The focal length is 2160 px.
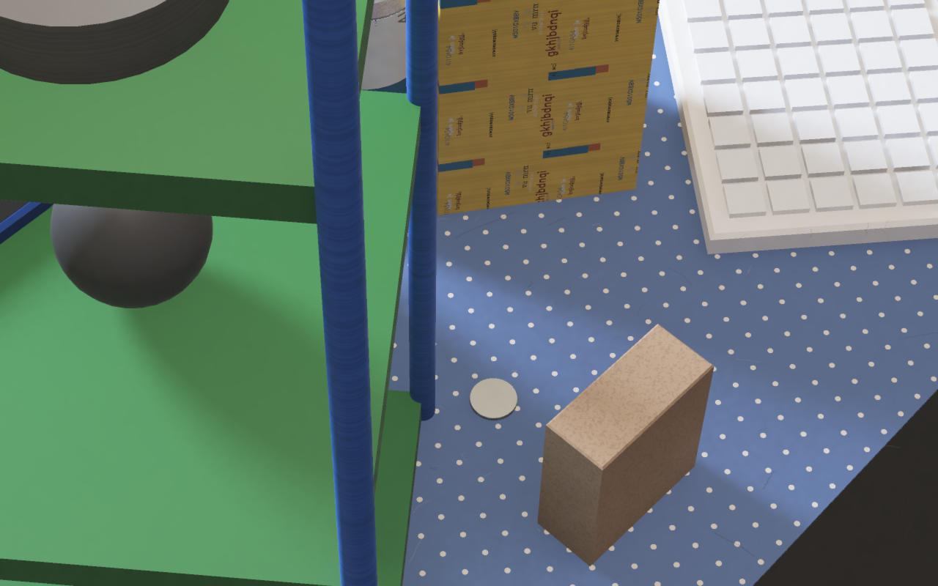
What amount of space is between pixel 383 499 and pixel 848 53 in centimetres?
31.1

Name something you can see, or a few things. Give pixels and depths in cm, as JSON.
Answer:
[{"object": "box", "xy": [623, 444], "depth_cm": 78.8}]

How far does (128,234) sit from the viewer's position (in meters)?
0.634

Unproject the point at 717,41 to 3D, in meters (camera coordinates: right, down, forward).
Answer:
(0.113, -0.114, 0.982)

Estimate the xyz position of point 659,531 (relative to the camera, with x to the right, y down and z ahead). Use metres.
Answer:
(0.075, 0.094, 0.852)

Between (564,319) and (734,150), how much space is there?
0.111 metres

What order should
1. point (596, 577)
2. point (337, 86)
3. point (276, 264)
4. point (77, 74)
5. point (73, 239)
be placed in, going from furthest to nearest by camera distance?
point (596, 577), point (276, 264), point (73, 239), point (77, 74), point (337, 86)

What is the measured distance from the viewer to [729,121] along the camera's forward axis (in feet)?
3.130

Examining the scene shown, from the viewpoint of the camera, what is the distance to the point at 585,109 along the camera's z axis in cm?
90.0

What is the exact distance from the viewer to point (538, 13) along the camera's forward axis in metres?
0.847

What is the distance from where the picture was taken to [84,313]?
669mm

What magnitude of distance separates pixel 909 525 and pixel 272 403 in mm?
1110

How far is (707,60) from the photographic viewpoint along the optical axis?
3.198 feet

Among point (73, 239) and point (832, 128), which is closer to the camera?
point (73, 239)

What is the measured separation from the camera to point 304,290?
676 mm

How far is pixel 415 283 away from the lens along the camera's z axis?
80.4 centimetres

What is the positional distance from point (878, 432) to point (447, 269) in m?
0.194

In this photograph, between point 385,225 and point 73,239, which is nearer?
point 73,239
